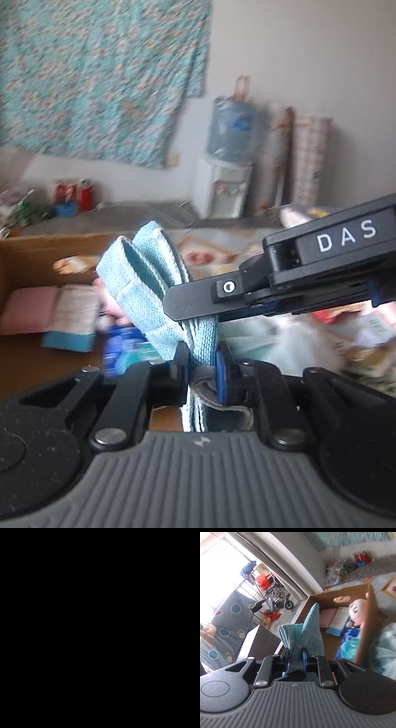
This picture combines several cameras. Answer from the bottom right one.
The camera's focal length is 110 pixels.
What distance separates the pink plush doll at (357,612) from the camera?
Its depth is about 33.6cm.
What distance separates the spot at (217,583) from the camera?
Its depth is about 204.9cm.
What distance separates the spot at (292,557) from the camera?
Its depth is about 136.0cm.
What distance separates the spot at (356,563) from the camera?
Its depth is about 143.5cm.
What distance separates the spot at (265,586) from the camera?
Its depth is about 212.4cm.
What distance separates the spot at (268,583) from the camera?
Its depth is about 212.6cm.
